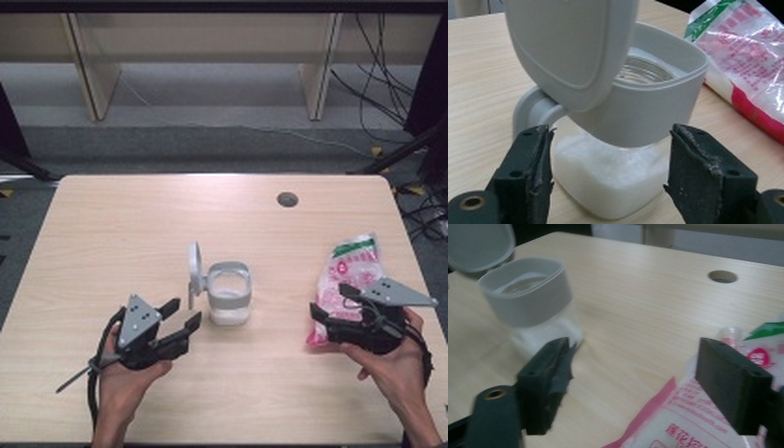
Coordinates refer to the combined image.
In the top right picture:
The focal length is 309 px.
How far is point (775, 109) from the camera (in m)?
0.270
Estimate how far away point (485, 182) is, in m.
0.220
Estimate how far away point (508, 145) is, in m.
0.252
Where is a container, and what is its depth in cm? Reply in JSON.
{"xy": [627, 89], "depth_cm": 13.8}
